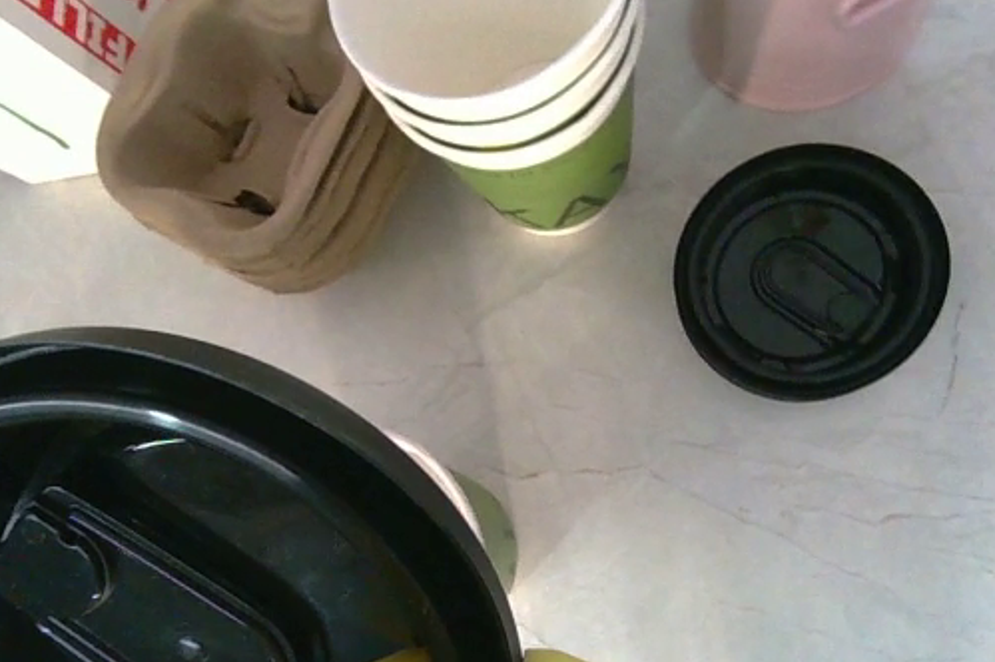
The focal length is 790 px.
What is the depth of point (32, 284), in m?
0.424
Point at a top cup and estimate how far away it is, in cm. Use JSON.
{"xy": [469, 16], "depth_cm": 27.7}
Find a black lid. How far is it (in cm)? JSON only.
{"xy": [816, 254], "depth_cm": 28.8}
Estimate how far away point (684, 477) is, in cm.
31.6
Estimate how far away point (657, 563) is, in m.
0.315
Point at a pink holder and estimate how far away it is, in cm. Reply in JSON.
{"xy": [810, 4], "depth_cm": 25.4}
